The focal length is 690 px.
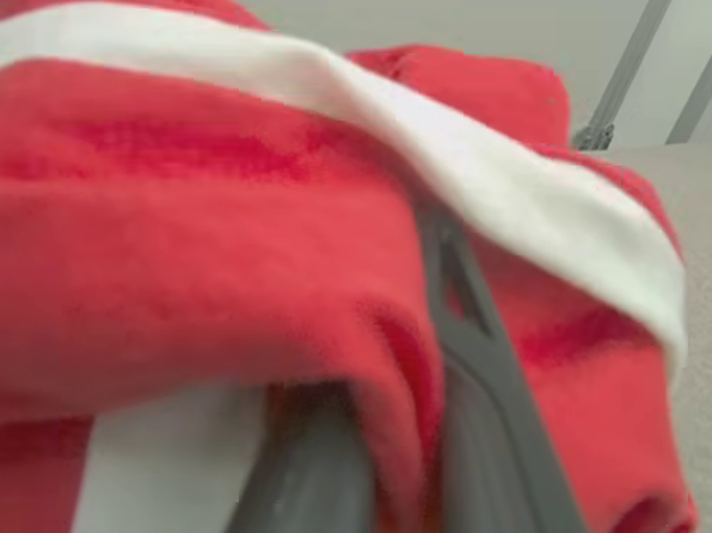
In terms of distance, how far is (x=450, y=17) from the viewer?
81.3 cm

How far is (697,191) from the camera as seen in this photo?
51.0 centimetres

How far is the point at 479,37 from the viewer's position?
2.833 feet

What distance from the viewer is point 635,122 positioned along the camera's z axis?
121.9 cm

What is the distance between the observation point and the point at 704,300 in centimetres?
36.3
